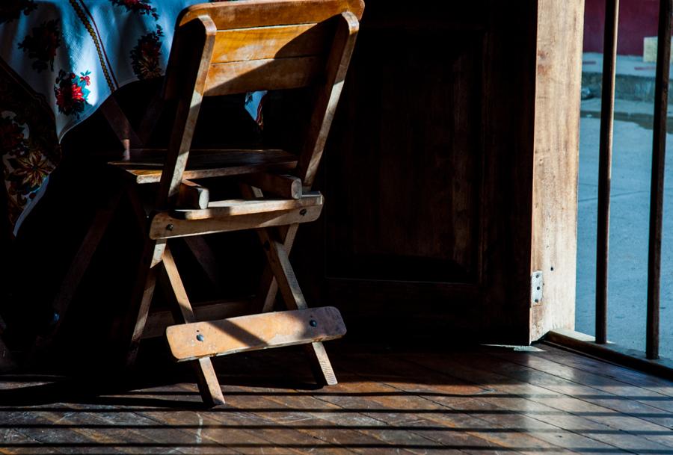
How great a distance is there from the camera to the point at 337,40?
4941 millimetres

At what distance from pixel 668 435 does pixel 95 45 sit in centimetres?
186

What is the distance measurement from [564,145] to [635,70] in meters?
15.4

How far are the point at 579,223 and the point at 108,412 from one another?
5.08 m

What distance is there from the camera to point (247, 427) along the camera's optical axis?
4956mm

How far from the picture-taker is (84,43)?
5.29m

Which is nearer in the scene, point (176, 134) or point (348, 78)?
point (176, 134)

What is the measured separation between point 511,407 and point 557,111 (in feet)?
3.92

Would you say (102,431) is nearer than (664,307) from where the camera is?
Yes

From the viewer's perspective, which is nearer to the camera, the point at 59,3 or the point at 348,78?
the point at 59,3

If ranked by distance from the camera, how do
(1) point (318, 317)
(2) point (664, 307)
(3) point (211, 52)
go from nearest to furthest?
(3) point (211, 52) → (1) point (318, 317) → (2) point (664, 307)

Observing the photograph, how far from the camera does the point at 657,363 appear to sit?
573 cm

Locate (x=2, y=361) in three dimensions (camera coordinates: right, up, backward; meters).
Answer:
(-0.99, -0.40, -5.79)

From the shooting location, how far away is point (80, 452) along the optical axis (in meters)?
4.67

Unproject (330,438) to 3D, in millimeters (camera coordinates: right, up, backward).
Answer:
(-14, -521, -4814)

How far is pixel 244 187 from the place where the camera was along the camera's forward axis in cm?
558

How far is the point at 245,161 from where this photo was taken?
542 centimetres

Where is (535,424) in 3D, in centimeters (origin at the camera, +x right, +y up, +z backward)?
(51, -50, -499)

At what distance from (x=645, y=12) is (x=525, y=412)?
1866cm

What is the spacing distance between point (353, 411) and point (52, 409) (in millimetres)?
798

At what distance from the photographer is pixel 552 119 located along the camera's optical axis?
6025mm

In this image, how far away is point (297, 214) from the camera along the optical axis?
539 cm

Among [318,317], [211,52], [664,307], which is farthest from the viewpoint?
[664,307]
